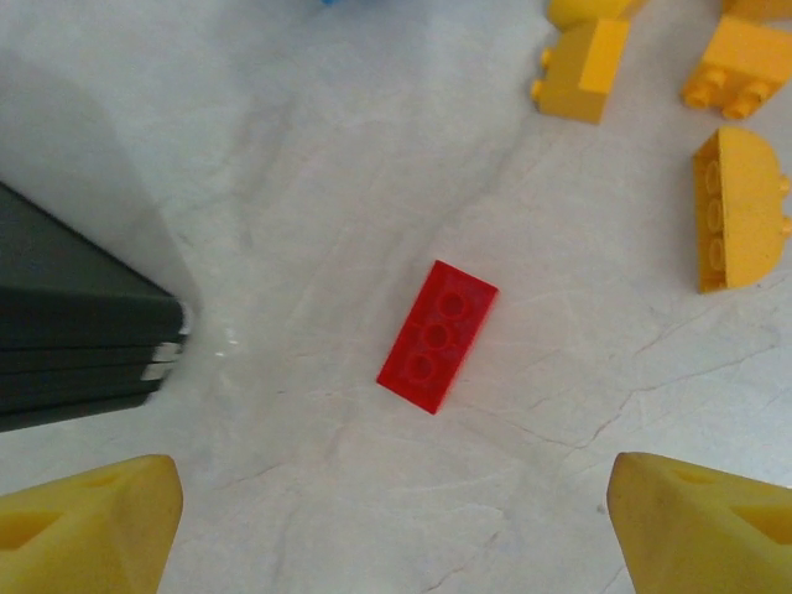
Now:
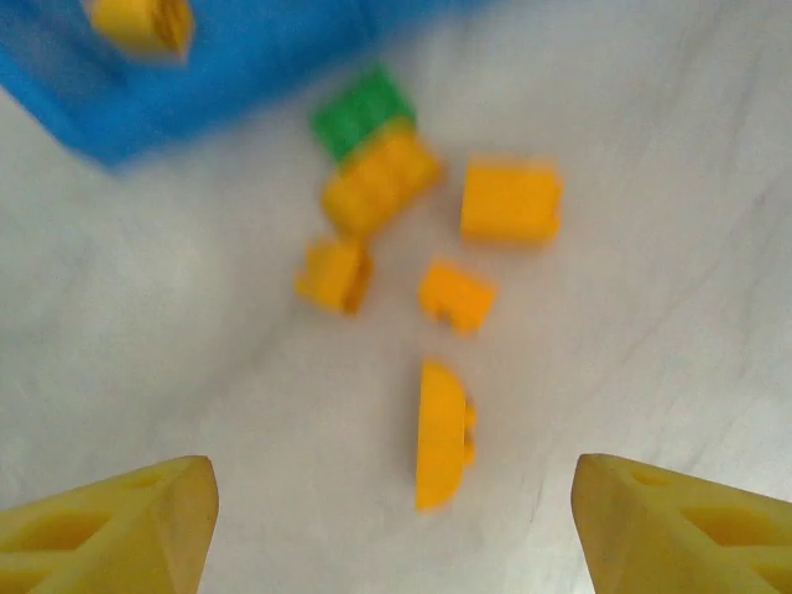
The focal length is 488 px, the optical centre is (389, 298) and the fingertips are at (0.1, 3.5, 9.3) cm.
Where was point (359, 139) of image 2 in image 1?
out of view
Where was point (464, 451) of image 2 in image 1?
[783, 221]
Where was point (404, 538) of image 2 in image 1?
[682, 344]
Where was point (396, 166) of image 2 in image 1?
out of view
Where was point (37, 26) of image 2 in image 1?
out of view
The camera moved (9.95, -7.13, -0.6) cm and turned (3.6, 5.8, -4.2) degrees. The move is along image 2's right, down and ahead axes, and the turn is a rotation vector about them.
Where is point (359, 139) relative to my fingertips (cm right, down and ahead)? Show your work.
Match in image 1: out of view, so can't triangulate
Depth ≈ 24.2 cm
Right of the camera = (x - centre x) × depth / focal length = (359 - 389) × 24.2 / 488 = -1.5 cm
Down from the camera = (y - centre y) × depth / focal length = (139 - 298) × 24.2 / 488 = -7.9 cm
From the fingertips = (right, down, depth) - fingertips = (-1.5, -7.9, 24.2) - (0.1, 3.5, 9.3) = (-1.6, -11.4, 14.9) cm
Between the fingers? no
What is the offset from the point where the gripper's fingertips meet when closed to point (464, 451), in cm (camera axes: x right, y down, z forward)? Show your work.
Match in image 1: (783, 221)
Lens distortion: small
Corrected for the turn = (783, 221) rotated by (-3.6, -5.8, 4.2) degrees = (708, 282)
Disparity in x = 708 - 464 = 244 px
Pixels from centre = 708 - 389 = 319 px
Depth = (focal length × move right - pixels from centre × move ahead) / disparity = (488 × 9.95 - 319 × (-0.6)) / 244 = (4855.6 - (-191.4)) / 244 = 5047 / 244 = 20.7 cm
Right of the camera = (x - centre x) × depth / focal length = (464 - 389) × 20.7 / 488 = 3.2 cm
Down from the camera = (y - centre y) × depth / focal length = (451 - 298) × 20.7 / 488 = 6.5 cm
From the fingertips = (right, down, depth) - fingertips = (3.2, 6.5, 20.7) - (0.1, 3.5, 9.3) = (3.1, 3.0, 11.4) cm
Between the fingers? no
